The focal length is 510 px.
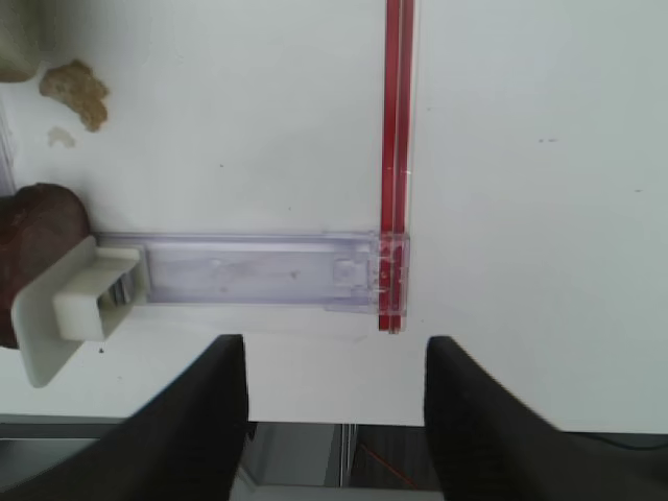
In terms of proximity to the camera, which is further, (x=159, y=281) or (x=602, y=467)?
(x=159, y=281)

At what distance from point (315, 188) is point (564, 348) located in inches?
5.32

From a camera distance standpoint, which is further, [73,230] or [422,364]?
[422,364]

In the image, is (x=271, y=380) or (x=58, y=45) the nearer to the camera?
(x=58, y=45)

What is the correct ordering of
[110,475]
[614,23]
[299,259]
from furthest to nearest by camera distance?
1. [299,259]
2. [614,23]
3. [110,475]

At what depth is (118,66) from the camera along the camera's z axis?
0.193 meters

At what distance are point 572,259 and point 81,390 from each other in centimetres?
24.0

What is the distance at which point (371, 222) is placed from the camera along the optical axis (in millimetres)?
213

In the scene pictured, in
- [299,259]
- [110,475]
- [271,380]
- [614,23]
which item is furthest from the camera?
[271,380]

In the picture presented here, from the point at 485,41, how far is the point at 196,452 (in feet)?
0.538

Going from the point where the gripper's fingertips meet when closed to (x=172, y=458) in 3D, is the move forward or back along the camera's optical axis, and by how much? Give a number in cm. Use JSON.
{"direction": "back", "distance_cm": 4.7}

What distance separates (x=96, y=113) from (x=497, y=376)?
0.209m

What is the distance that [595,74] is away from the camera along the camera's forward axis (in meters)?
0.187

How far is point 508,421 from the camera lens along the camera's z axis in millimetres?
81

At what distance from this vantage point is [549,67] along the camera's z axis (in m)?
0.187

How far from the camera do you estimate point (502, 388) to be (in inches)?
3.66

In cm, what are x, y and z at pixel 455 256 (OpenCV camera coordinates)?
(5.1, 0.9, 21.8)

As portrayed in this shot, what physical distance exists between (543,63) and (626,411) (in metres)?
0.172

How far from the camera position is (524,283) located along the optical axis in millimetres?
222

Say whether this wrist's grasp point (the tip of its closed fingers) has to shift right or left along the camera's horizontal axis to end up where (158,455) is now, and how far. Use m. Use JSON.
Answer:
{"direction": "left", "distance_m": 0.025}

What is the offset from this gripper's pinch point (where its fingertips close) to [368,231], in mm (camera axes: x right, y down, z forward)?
(14, -35, 96)

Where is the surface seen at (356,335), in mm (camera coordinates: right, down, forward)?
(9, 47, 236)

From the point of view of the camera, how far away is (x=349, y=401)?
9.91 inches

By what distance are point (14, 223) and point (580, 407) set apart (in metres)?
0.253

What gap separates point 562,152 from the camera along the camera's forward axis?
0.199 meters

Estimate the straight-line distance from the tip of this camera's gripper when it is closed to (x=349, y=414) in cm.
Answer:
14.7

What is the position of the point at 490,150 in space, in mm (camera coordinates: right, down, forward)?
(60, -33, 200)
